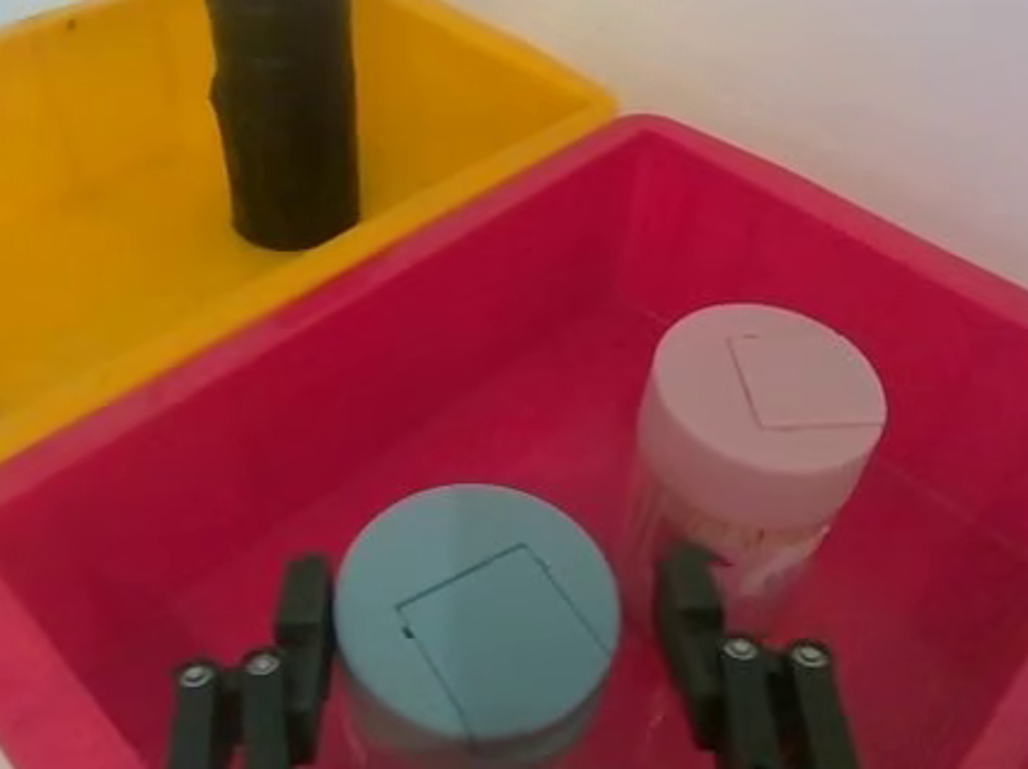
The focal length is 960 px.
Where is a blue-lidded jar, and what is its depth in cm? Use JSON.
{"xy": [475, 608], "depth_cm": 16.3}
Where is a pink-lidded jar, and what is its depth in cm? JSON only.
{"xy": [755, 407], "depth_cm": 20.2}
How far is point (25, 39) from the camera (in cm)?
32.9
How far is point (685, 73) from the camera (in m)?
0.371
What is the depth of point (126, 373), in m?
0.219
